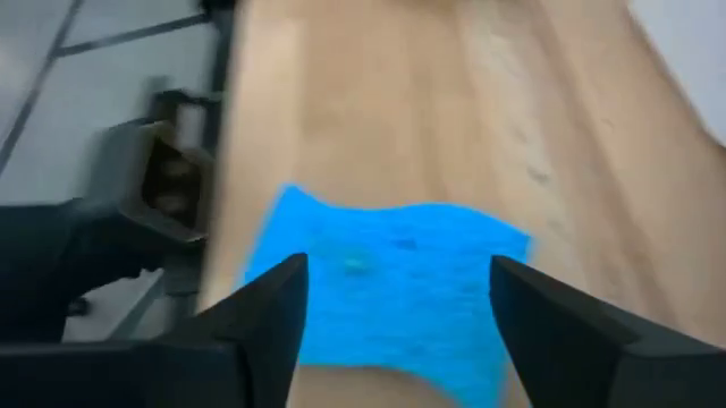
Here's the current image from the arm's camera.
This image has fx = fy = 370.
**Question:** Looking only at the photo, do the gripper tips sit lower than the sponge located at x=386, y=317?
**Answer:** No

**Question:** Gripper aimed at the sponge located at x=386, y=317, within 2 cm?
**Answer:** No

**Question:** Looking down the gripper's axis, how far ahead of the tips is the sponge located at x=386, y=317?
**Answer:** Roughly 2.4 cm

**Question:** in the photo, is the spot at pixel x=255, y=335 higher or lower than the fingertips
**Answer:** Lower

